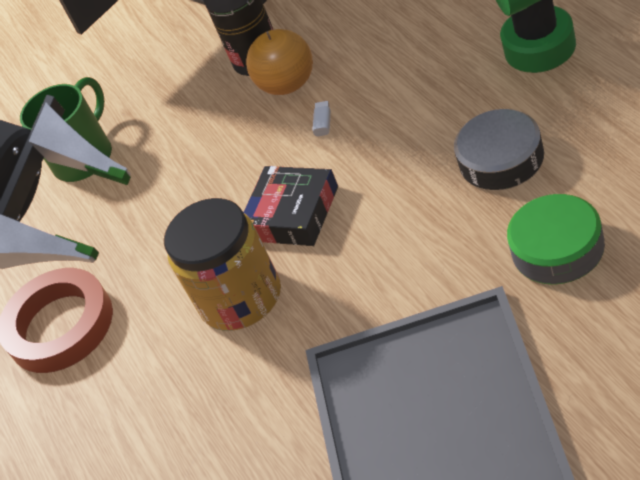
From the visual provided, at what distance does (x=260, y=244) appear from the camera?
1.162 m

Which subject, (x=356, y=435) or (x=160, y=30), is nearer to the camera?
(x=356, y=435)

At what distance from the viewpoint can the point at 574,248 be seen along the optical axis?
1097 mm

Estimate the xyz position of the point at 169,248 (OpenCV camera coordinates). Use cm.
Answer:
(-13.8, 0.8, 113.9)

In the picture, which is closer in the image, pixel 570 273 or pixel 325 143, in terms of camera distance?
pixel 570 273

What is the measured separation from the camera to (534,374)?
105.3 cm

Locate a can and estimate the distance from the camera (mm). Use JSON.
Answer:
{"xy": [556, 239], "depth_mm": 1109}

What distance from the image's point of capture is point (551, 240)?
1.110 m

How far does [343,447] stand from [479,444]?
0.118 m

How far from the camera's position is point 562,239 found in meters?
1.107

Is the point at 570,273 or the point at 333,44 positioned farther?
the point at 333,44

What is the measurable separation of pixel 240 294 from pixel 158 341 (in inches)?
4.50

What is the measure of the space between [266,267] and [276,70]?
27.7cm

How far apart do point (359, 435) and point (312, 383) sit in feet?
0.231

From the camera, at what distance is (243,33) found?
4.569 ft

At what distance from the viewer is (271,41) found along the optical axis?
135.8 centimetres

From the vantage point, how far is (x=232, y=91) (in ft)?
4.694

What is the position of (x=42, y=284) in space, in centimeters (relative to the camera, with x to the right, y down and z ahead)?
(-28.5, 4.6, 127.7)
